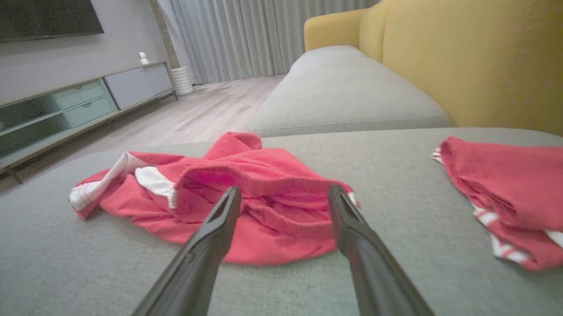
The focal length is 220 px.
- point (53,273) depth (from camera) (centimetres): 21.0
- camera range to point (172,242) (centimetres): 21.6
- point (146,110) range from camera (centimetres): 267.2
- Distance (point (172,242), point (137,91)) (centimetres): 269.1
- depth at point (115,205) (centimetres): 24.5
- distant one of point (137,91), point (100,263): point (137,91)
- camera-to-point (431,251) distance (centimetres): 17.1
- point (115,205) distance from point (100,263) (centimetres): 6.5
